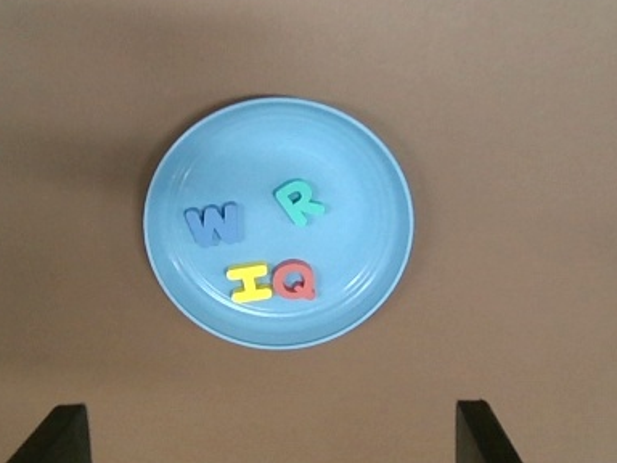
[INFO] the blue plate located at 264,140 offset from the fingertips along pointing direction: 30.3 cm.
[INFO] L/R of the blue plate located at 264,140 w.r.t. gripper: Left.
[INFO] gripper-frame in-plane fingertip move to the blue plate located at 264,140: Left by 2.4 cm / up by 5.7 cm.
